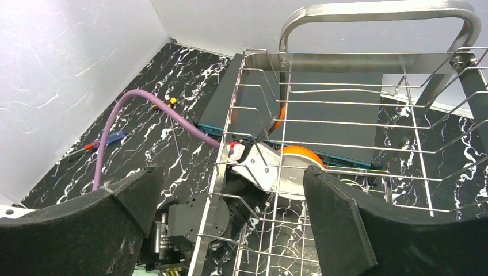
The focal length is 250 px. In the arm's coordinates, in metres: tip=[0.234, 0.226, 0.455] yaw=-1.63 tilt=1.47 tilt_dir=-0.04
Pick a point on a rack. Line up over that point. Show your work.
Rack: pixel (454, 63)
Spot straight below the gripper: (276, 266)
Gap right in the picture: about 0.223 m
Gap up in the picture: about 0.142 m
Picture right, in the arm's axes = (cos(yaw), sin(yaw)) = (cos(-1.63), sin(-1.63)) = (-0.059, -0.998)
Picture up, in the arm's axes = (-sin(yaw), cos(yaw)) = (0.998, -0.059)
Move = gap right * picture right + gap up * picture up = 0.223 * (-0.059, -0.998) + 0.142 * (0.998, -0.059) = (0.129, -0.231) m
Target = tip + move = (0.234, 0.226) + (0.129, -0.231) = (0.363, -0.005) m
Distance to move = sqrt(0.129^2 + (-0.231)^2) = 0.265 m
Lined up before moving (within 0.02 m)? 0.265 >= 0.02, so no
